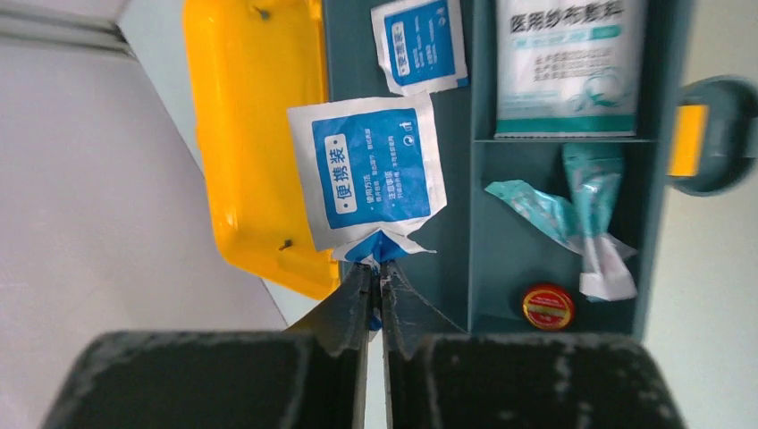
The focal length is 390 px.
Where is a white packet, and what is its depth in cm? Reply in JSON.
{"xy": [416, 24], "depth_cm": 20.0}
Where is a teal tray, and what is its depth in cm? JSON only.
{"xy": [496, 256], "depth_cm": 21.4}
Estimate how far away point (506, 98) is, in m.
0.19
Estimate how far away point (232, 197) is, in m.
0.34
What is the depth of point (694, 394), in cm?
28.2
